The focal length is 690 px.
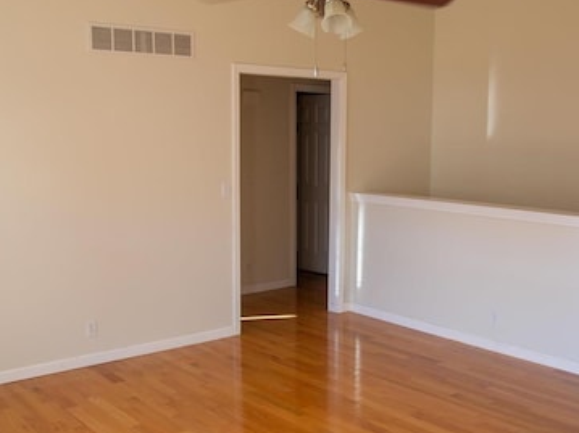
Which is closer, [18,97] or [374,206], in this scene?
[18,97]

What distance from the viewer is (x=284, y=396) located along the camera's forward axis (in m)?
4.25

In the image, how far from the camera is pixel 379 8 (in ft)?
20.4

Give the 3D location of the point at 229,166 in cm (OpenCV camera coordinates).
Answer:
(-46, -39, 545)

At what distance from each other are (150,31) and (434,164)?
3.14 meters

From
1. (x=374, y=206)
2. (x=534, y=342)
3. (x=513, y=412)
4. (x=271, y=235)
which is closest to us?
(x=513, y=412)

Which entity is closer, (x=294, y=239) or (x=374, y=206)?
(x=374, y=206)

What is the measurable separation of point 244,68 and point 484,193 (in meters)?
2.57

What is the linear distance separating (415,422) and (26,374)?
2.57 metres

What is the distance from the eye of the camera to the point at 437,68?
6.70 meters

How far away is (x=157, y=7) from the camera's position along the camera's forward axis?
4.96 meters

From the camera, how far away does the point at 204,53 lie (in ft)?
17.1

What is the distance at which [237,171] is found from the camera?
550 cm

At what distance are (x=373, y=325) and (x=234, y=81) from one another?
2.33 m

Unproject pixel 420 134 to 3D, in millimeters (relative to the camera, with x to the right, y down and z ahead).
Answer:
(1281, -802, 6707)

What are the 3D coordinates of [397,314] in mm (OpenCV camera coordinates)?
(939, 853, 5896)

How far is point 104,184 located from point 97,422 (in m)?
1.69

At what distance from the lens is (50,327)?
15.5 feet

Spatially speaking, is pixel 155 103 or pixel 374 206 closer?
pixel 155 103

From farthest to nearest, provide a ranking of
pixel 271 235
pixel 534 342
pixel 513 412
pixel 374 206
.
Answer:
pixel 271 235 > pixel 374 206 > pixel 534 342 > pixel 513 412

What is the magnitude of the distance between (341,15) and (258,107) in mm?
4068

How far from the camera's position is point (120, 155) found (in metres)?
4.91

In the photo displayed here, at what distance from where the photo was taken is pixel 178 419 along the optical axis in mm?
3932
